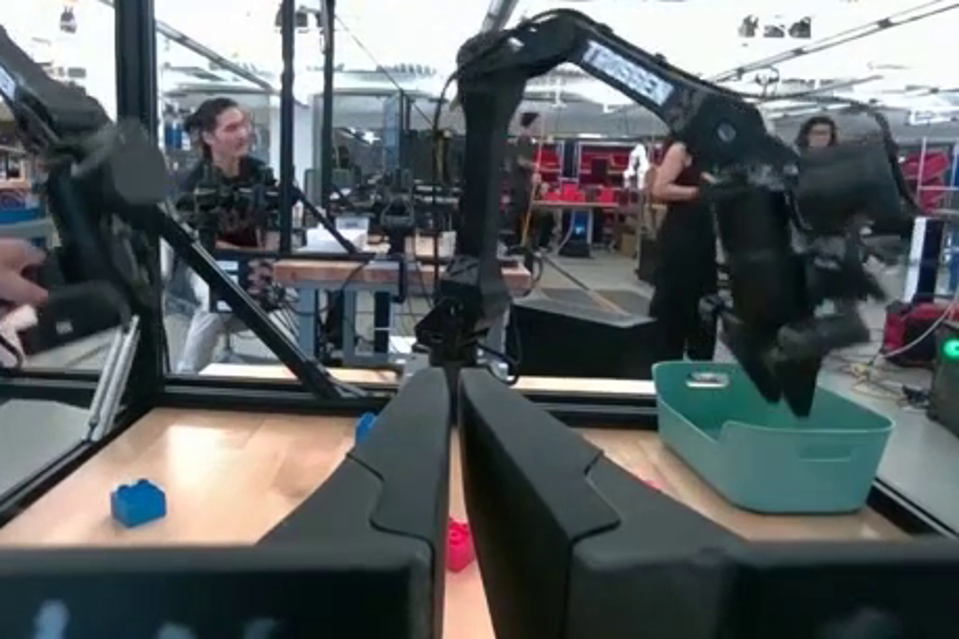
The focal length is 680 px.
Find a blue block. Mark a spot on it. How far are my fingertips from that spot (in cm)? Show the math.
Where the fingertips would meet: pixel (463, 401), depth ~ 10.9 cm
Blue block: pixel (136, 498), depth ~ 54.3 cm
Forward = object depth - fingertip depth = 54.3 - 10.9 = 43.4 cm
Right of the fingertips ~ -22.1 cm
Down from the fingertips ~ 15.3 cm
Straight-line distance = sqrt(forward**2 + right**2 + down**2) = sqrt(43.4**2 + (-22.1)**2 + 15.3**2) = 51.0 cm
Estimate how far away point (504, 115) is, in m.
0.72
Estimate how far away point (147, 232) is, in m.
0.78
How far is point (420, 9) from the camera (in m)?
5.08
